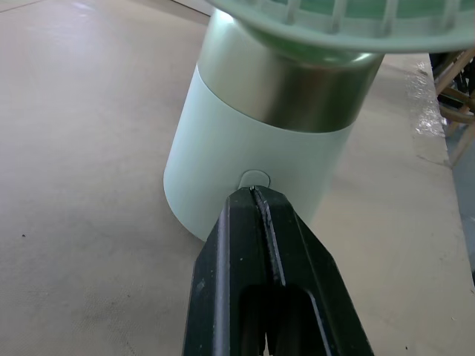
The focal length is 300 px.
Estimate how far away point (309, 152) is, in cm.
9.9
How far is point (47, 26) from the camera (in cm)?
24.9
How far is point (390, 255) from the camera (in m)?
0.14
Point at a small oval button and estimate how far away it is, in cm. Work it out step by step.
Location: (254, 178)
Edges: (240, 179), (269, 177)
Apparent size = √((269 - 240)² + (179 - 177)²) = 29 px
True size ≈ 1.0 cm
Depth = focal length · true size / apparent size = 300 · 1.0 / 29 = 10.3 cm
